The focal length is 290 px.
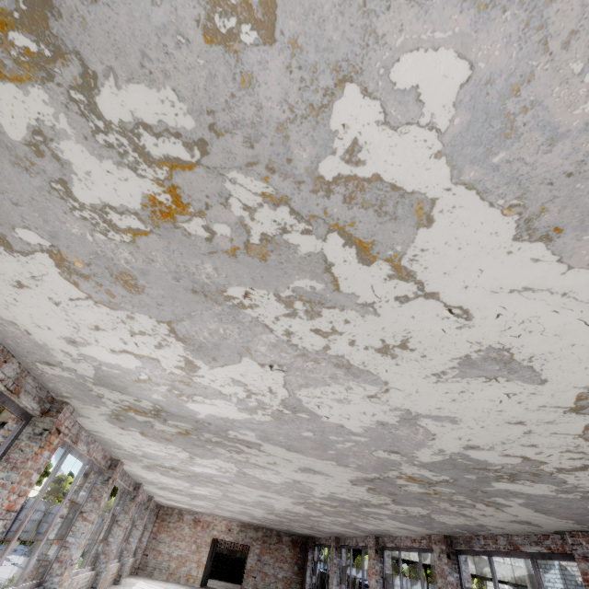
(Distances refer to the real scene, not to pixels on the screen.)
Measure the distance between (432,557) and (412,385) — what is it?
1119 inches

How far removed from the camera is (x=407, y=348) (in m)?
2.17

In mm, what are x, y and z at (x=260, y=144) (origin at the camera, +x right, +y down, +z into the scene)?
(-143, -641, 1254)

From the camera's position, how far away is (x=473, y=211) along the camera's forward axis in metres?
1.33

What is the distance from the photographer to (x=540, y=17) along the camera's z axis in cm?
86

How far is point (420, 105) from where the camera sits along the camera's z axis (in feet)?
3.50

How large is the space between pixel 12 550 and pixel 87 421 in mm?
34621

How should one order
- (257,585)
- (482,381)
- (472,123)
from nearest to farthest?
1. (472,123)
2. (482,381)
3. (257,585)

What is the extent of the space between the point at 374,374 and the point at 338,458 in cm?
281

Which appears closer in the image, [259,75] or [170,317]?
[259,75]

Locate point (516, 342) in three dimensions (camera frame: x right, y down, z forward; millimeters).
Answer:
(1462, 318, 1938)

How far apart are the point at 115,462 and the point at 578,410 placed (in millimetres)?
9674

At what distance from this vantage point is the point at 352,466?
4797 mm

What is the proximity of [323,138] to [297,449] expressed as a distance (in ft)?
14.9

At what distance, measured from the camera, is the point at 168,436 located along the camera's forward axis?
17.2 feet

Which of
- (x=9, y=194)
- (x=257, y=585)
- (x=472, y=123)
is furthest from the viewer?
(x=257, y=585)

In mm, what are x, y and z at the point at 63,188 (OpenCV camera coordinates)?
(-1241, -572, 1586)

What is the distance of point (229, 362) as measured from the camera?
2.78 m

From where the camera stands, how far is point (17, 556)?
76.7 feet

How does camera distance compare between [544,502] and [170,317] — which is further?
[544,502]

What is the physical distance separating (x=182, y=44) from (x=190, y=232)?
33.5 inches

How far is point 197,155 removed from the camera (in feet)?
4.39

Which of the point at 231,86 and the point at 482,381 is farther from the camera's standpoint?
the point at 482,381
